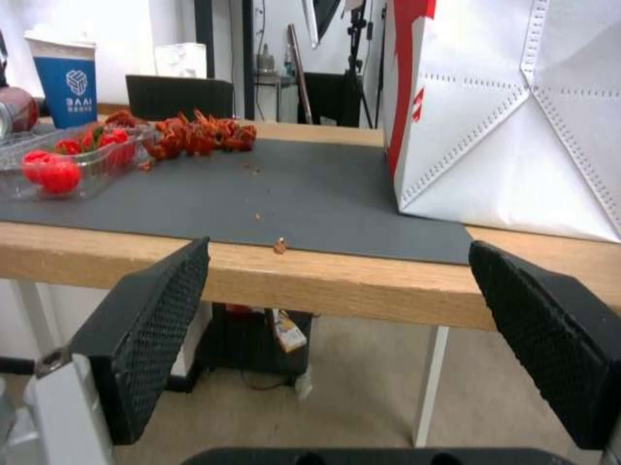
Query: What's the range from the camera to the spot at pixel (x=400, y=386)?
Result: About 121.4 cm.
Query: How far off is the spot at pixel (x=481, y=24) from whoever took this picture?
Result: Close to 25.5 cm.
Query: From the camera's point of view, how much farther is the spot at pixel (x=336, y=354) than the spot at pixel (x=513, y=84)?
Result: by 105.4 cm
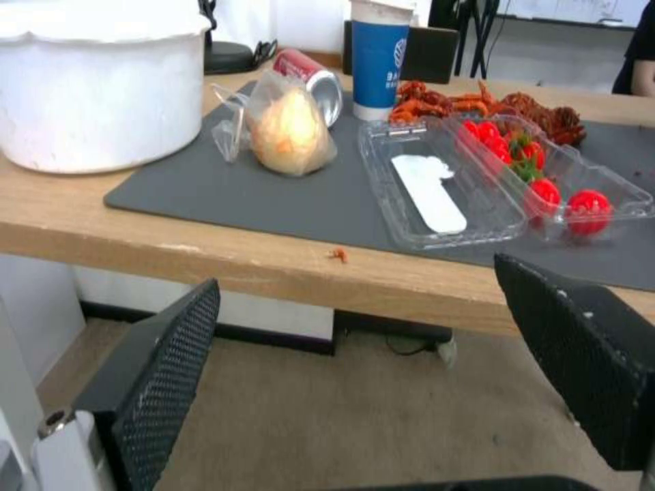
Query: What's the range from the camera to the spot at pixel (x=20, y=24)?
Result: About 23.1 cm.
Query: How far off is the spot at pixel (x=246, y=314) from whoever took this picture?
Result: Close to 117.4 cm.
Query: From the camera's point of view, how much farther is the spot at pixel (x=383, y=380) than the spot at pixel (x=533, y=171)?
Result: by 79.1 cm
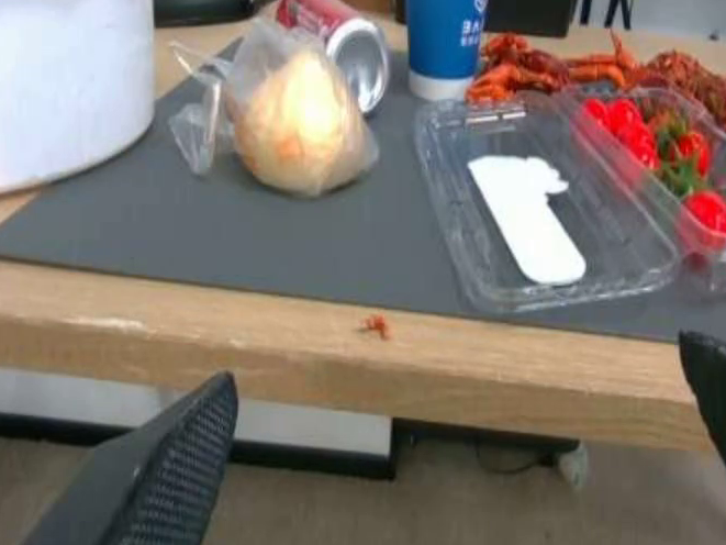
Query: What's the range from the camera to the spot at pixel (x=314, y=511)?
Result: About 108.1 cm.
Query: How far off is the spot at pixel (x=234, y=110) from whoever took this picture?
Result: Close to 32.8 cm.
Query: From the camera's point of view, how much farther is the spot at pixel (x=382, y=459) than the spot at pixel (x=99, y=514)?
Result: by 105.1 cm
